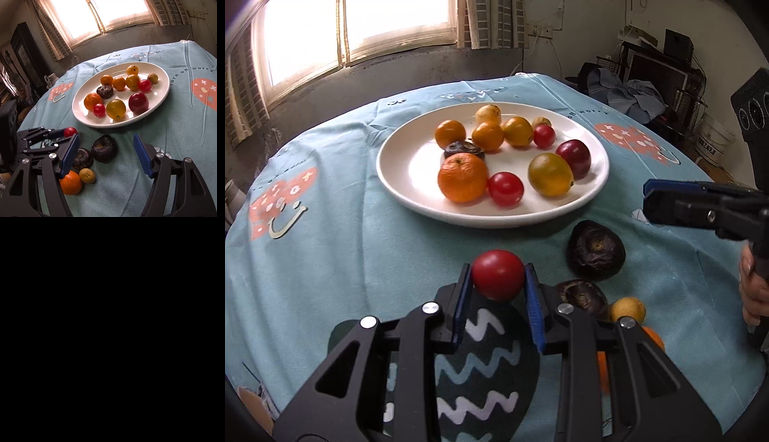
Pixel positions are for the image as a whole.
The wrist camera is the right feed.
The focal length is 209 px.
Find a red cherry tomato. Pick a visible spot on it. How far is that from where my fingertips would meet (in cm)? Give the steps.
Where the fingertips would meet: at (497, 270), depth: about 13.1 cm
Red cherry tomato: at (498, 274), depth: about 10.6 cm
Ahead = object depth - fingertip depth = 10.6 - 13.1 = -2.5 cm
Right of the fingertips: about 0.1 cm
Down from the fingertips: about -0.4 cm
Total distance = sqrt(ahead^2 + right^2 + down^2) = sqrt((-2.5)^2 + 0.1^2 + (-0.4)^2) = 2.5 cm
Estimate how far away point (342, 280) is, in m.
0.128
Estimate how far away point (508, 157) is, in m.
0.236
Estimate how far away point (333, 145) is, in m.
0.263
